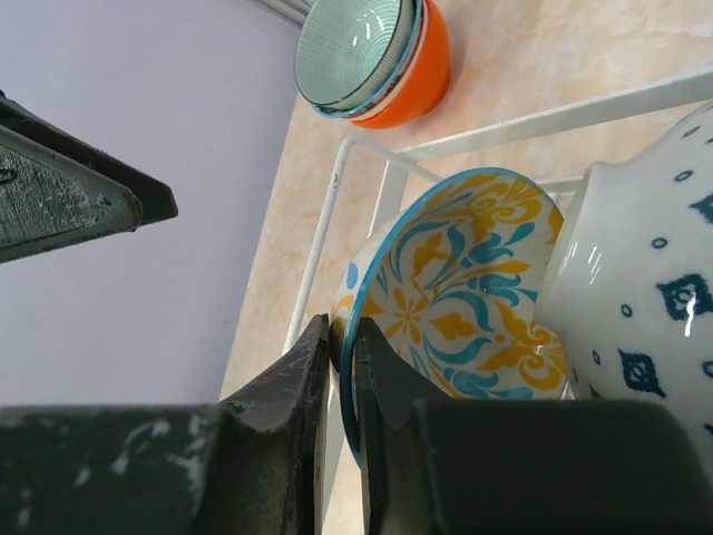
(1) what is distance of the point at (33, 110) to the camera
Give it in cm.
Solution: About 54.4 cm.
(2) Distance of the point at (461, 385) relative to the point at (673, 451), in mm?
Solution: About 166 mm.
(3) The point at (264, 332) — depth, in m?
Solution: About 0.566 m.
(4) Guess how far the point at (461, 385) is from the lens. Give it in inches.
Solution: About 7.6 in.
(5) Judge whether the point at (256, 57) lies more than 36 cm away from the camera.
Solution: Yes.
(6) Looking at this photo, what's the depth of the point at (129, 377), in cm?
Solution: About 63.3 cm.
